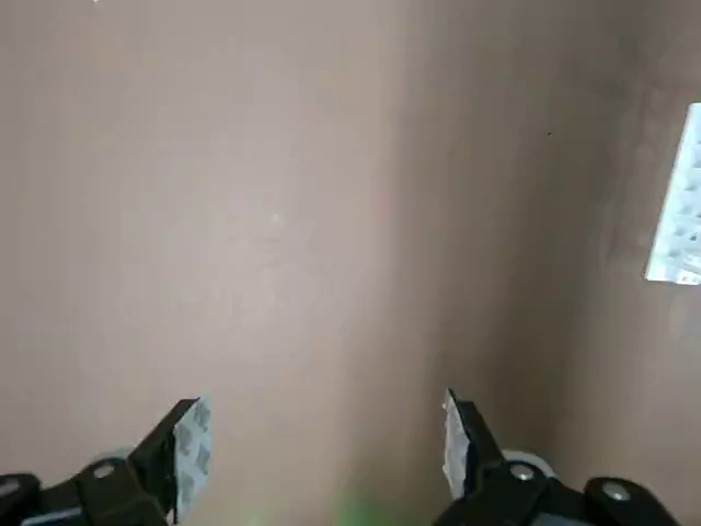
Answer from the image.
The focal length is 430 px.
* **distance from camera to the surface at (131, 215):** 53.3 centimetres.
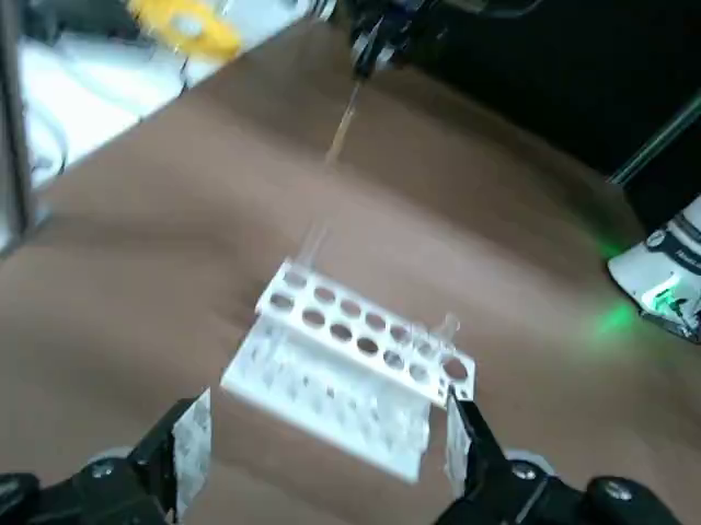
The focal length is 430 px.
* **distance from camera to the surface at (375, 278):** 61.2 centimetres.
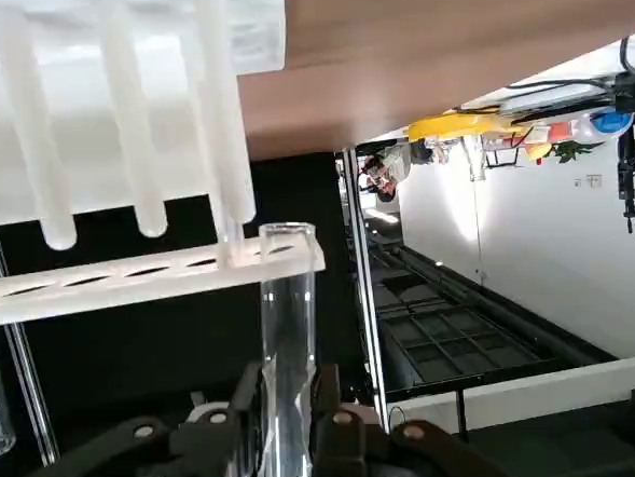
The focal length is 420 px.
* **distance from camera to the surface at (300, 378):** 13.7 centimetres.
